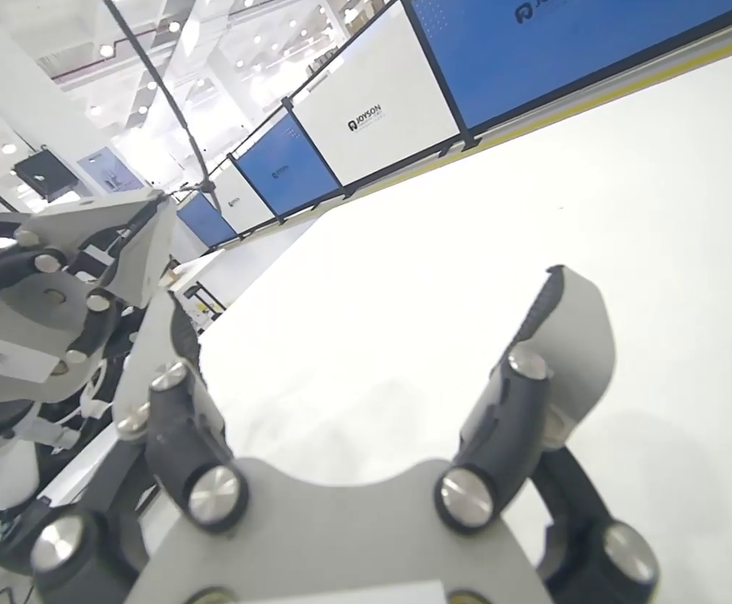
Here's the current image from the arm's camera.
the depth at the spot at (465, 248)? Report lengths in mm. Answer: 337 mm.
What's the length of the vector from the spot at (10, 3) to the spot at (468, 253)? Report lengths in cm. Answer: 814.9 cm.
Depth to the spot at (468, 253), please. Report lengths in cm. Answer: 32.9 cm.
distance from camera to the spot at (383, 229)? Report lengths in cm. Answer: 49.9 cm.
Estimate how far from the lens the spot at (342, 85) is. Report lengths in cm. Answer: 244.6 cm.
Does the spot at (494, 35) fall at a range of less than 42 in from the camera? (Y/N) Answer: N.
